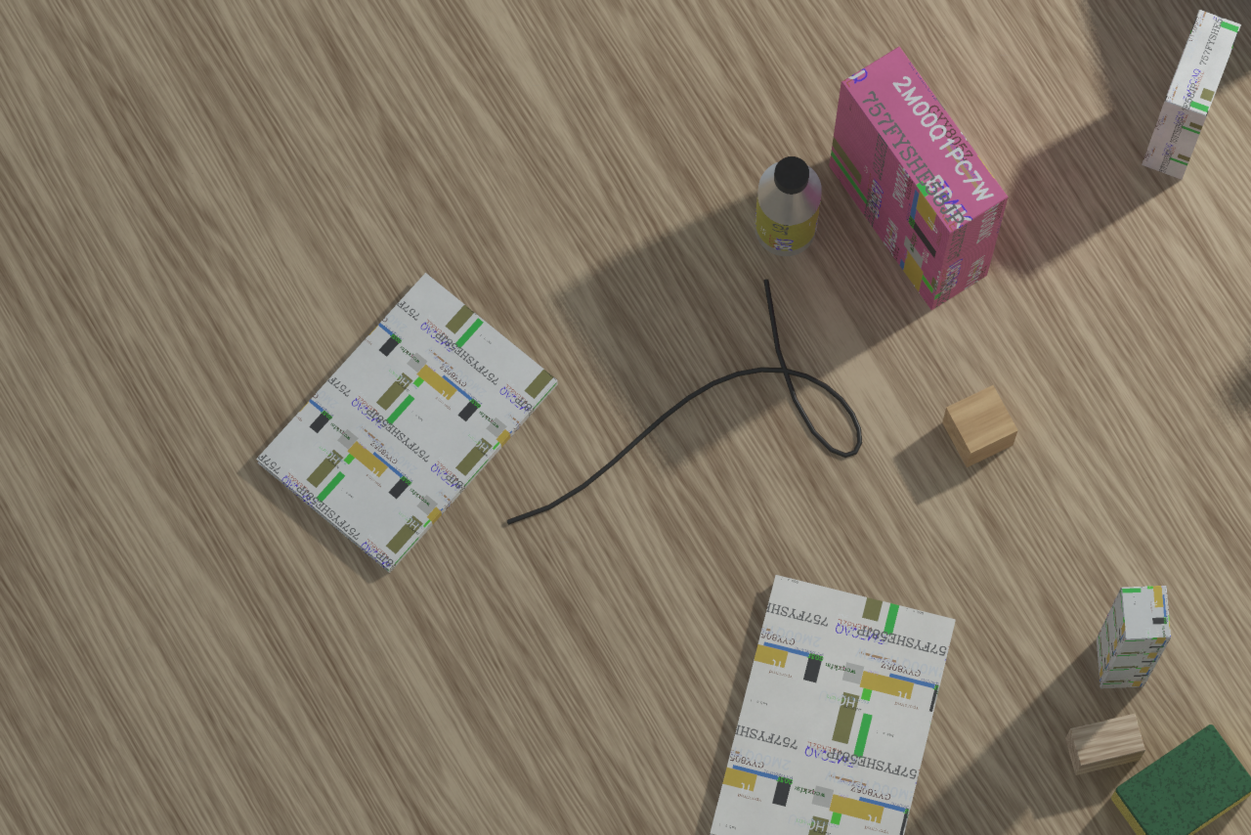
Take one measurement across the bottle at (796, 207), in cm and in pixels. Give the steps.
Real size: about 5.4 cm
Edge pixels: (756, 202), (818, 210)
Size in pixels = sqrt((818 - 756)^2 + (210 - 202)^2) = 63 px
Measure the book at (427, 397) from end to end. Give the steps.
Real size: about 22.5 cm
Edge pixels: (322, 516), (491, 327)
Size in pixels = sqrt((491 - 322)^2 + (516 - 327)^2) = 254 px
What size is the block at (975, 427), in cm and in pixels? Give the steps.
Real size: about 5.4 cm
Edge pixels: (951, 439), (1008, 412)
Size in pixels = sqrt((1008 - 951)^2 + (439 - 412)^2) = 63 px
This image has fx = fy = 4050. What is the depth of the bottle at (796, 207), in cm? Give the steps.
Depth = focal length * real size / size in pixels = 4050 * 5.4 / 63 = 347.1 cm
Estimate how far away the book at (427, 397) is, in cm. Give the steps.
Depth = focal length * real size / size in pixels = 4050 * 22.5 / 254 = 358.8 cm
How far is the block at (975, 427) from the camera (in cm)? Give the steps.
Depth = focal length * real size / size in pixels = 4050 * 5.4 / 63 = 347.1 cm
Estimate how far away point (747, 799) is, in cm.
343.3
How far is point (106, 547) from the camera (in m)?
3.511
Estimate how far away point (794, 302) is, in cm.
357.5
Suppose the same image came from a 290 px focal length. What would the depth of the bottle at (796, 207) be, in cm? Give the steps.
Depth = focal length * real size / size in pixels = 290 * 5.4 / 63 = 24.9 cm
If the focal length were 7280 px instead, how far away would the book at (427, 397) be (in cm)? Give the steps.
Depth = focal length * real size / size in pixels = 7280 * 22.5 / 254 = 644.9 cm
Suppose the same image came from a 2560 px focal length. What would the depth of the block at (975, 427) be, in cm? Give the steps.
Depth = focal length * real size / size in pixels = 2560 * 5.4 / 63 = 219.4 cm
